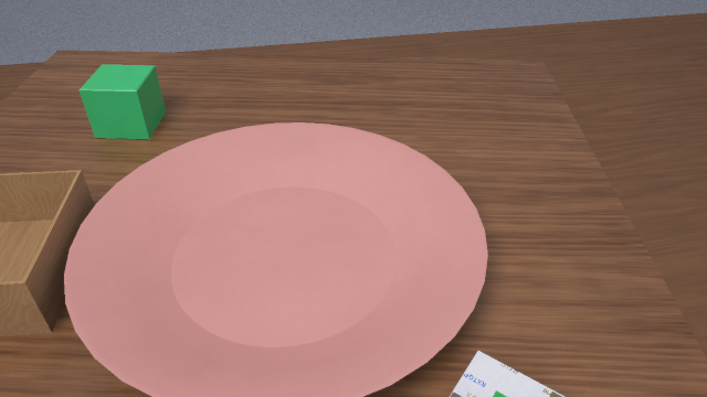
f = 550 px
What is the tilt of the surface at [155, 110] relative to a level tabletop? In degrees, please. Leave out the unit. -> 90
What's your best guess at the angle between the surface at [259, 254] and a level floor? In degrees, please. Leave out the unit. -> 0
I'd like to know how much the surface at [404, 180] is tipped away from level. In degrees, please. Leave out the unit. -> 28
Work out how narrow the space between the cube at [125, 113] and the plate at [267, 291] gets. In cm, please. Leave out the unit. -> 5.7
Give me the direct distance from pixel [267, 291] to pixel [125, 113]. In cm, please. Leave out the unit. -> 18.9
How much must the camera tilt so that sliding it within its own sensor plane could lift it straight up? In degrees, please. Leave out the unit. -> 39
